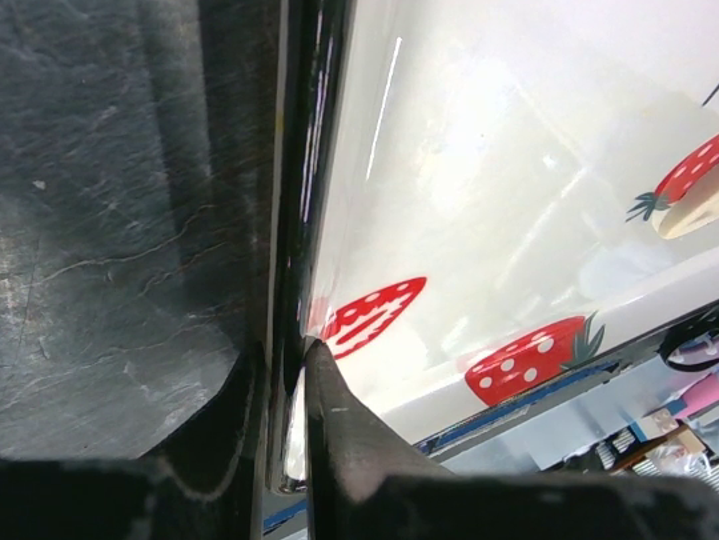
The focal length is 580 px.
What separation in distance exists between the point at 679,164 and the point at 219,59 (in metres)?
0.161

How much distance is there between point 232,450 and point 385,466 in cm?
2.2

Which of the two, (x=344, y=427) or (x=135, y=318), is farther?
(x=135, y=318)

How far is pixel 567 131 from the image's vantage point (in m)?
0.140

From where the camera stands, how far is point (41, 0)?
0.199 ft

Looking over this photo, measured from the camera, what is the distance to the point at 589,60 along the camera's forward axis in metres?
0.123

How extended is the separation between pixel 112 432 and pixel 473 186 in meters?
0.111

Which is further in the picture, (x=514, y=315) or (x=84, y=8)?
(x=514, y=315)

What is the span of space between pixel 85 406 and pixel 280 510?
190mm

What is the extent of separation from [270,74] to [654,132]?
12.0cm

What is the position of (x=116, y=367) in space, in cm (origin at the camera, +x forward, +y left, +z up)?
(12.3, 5.4, -2.2)

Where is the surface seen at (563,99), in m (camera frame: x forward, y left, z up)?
(0.129, -0.043, 0.036)

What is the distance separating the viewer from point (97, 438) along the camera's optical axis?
0.144 meters

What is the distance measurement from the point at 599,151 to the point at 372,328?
7.6cm

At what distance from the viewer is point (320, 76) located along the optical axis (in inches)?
3.46

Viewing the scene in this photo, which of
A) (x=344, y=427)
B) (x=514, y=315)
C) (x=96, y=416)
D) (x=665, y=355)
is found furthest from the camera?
(x=665, y=355)

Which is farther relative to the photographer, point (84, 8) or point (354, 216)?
point (354, 216)

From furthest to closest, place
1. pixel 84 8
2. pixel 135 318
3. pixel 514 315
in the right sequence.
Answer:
1. pixel 514 315
2. pixel 135 318
3. pixel 84 8

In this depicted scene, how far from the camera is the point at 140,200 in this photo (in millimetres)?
90

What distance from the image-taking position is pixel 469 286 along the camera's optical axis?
0.592ft

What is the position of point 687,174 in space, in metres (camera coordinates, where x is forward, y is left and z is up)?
(0.199, -0.105, 0.031)

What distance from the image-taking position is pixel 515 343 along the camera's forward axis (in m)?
0.249

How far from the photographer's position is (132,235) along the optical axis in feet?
0.311
